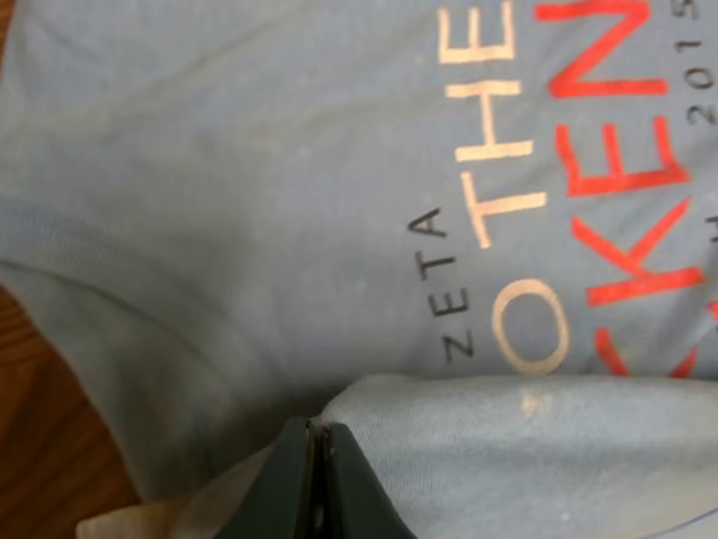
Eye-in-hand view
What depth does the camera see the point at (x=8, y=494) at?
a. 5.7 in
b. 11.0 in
a
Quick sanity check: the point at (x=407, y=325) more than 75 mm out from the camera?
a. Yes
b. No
a
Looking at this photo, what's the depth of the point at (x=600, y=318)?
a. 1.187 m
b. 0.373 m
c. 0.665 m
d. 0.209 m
d
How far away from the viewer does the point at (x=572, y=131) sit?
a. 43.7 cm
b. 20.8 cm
b
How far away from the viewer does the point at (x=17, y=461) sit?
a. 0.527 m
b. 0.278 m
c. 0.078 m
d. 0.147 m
d
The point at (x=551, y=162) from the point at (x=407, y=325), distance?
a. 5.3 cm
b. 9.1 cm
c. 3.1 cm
b
